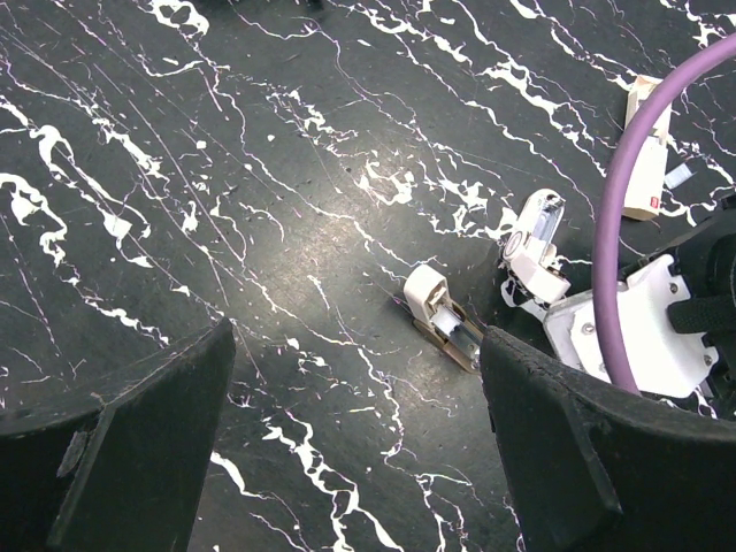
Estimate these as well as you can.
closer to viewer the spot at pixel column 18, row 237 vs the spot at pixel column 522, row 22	the spot at pixel column 18, row 237
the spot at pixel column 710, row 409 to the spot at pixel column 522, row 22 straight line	33.7 centimeters
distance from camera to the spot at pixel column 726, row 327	18.8 centimeters
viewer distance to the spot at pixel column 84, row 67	31.1 centimeters
